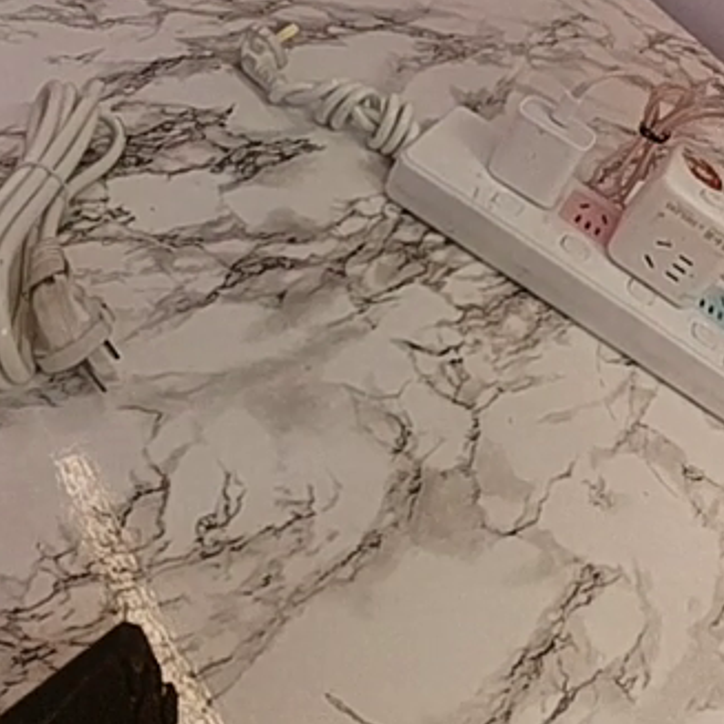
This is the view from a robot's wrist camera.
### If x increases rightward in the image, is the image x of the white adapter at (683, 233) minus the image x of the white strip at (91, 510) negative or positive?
positive

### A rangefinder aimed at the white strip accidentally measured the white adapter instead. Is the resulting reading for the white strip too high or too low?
too high

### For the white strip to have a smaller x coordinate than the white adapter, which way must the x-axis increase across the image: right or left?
right

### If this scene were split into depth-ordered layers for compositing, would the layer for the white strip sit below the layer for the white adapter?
no

